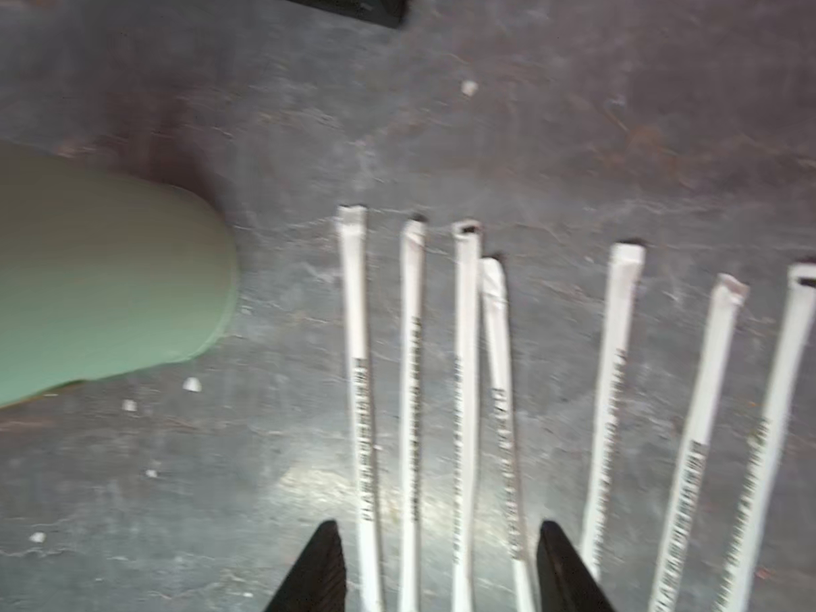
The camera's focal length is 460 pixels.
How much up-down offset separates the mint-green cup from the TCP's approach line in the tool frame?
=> Up 19 millimeters.
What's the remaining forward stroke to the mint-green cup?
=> 90 millimeters.
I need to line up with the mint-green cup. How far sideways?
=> Left 146 millimeters.
